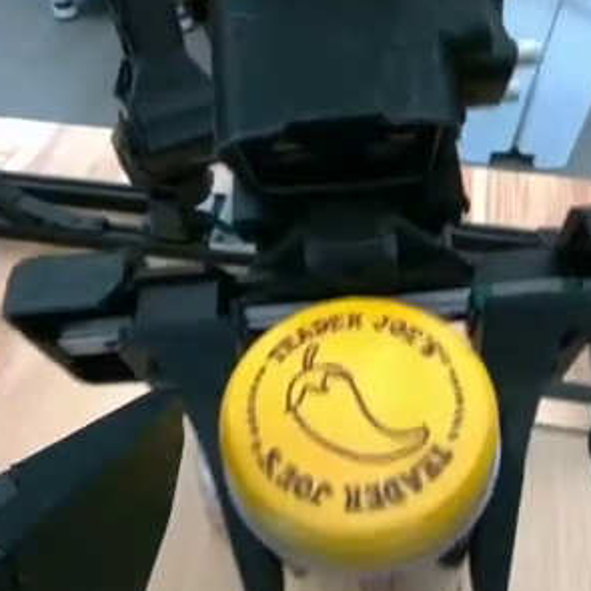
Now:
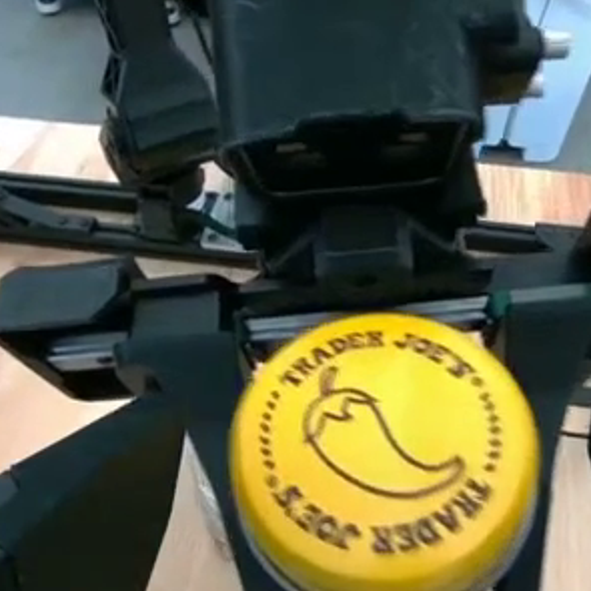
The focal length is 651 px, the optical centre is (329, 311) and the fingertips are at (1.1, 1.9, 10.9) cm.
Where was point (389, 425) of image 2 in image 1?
[363, 396]
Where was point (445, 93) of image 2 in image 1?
[421, 97]
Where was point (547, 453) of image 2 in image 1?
[512, 427]
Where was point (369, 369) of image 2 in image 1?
[347, 347]
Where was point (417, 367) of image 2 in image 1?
[392, 346]
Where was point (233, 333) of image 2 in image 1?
[230, 319]
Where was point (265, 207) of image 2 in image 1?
[260, 202]
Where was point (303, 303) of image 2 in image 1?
[296, 292]
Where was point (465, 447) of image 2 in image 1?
[431, 417]
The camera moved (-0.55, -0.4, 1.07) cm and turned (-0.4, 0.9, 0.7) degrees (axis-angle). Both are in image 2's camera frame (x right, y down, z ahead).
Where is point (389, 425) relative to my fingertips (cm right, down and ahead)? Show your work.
Match in image 1: (363, 396)
Lens distortion: small
With the camera's turn undone = (363, 396) rotated by (0.4, -0.9, -0.7) degrees = (354, 391)
Parallax in x = 354 - 389 = -35 px
Pixels from centre = 354 - 329 = 25 px
Depth = (focal length * move right - pixels from centre * move ahead) / parallax = (651 * (-0.55) - 25 * 1.07) / (-35) = (-358.05 - 26.75) / (-35) = -384.8 / (-35) = 11.0 cm
Right of the camera = (x - centre x) * depth / focal length = (389 - 329) * 11.0 / 651 = 1.0 cm
Down from the camera = (y - centre y) * depth / focal length = (425 - 311) * 11.0 / 651 = 1.9 cm
From the fingertips = (right, down, depth) - fingertips = (1.0, 1.9, 11.0) - (1.1, 1.9, 10.9) = (-0.1, 0.0, 0.1) cm
If I closed now, would that point be between the fingertips? yes
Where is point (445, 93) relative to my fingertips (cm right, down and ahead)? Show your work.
Match in image 1: (421, 97)
Lens distortion: small
With the camera's turn undone = (421, 97) rotated by (0.4, -0.9, -0.7) degrees = (408, 91)
Parallax in x = 408 - 445 = -37 px
Pixels from centre = 408 - 329 = 79 px
Depth = (focal length * move right - pixels from centre * move ahead) / parallax = (651 * (-0.55) - 79 * 1.07) / (-37) = (-358.05 - 84.53) / (-37) = -442.58 / (-37) = 12.0 cm
Right of the camera = (x - centre x) * depth / focal length = (445 - 329) * 12.0 / 651 = 2.1 cm
Down from the camera = (y - centre y) * depth / focal length = (93 - 311) * 12.0 / 651 = -4.0 cm
From the fingertips = (right, down, depth) - fingertips = (2.1, -4.0, 12.0) - (1.1, 1.9, 10.9) = (1.0, -5.9, 1.1) cm
If I closed now, would that point be between the fingertips? no
